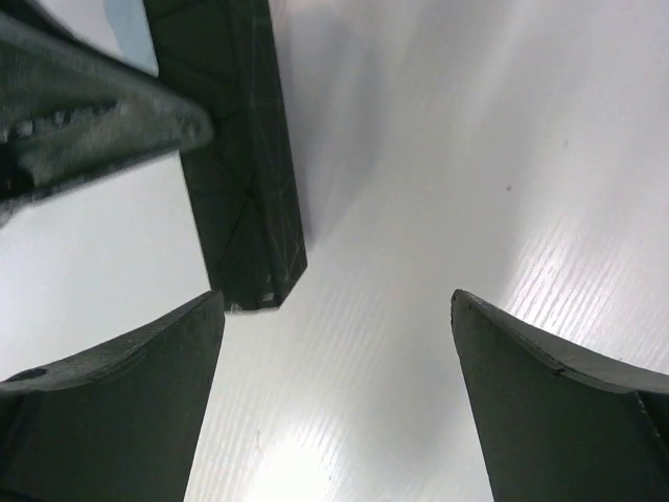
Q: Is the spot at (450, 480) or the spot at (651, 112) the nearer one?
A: the spot at (651, 112)
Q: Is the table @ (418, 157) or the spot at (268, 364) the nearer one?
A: the table @ (418, 157)
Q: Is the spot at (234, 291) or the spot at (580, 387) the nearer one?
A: the spot at (580, 387)
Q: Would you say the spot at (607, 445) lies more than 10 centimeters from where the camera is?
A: no
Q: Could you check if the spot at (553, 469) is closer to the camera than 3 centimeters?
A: no
